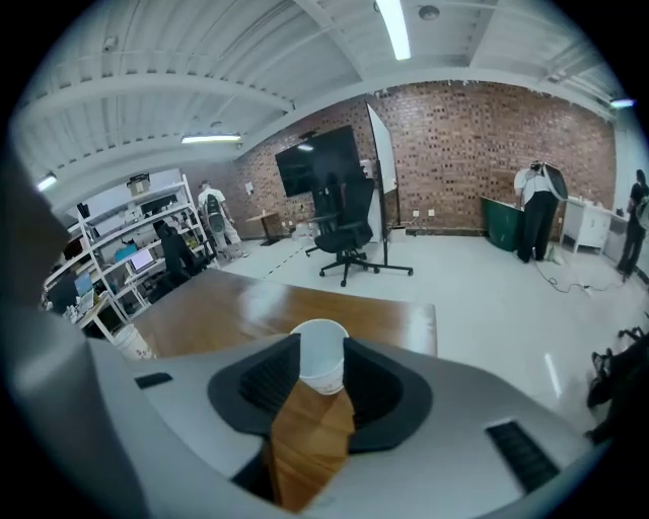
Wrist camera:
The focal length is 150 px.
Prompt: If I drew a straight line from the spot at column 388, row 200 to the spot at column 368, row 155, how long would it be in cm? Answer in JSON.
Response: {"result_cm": 81}

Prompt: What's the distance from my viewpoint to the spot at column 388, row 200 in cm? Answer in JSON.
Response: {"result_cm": 237}

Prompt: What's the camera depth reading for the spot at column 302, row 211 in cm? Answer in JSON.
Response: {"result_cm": 281}

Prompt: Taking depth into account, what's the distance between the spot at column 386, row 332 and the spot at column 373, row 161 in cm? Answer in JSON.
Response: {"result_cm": 268}

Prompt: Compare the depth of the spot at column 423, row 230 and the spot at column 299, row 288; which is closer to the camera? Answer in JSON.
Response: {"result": "spot at column 299, row 288"}

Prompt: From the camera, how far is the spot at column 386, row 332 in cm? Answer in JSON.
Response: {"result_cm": 23}

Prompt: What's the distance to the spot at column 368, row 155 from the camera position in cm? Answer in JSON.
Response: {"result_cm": 219}

